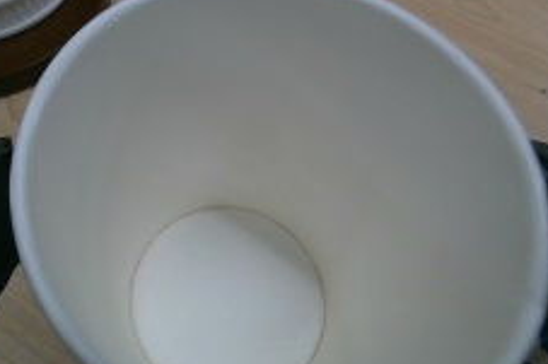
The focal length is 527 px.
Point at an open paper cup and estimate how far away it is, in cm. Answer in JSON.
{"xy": [288, 198], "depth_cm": 12.6}
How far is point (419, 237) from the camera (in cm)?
9.1
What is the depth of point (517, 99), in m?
0.202
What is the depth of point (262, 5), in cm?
9.1
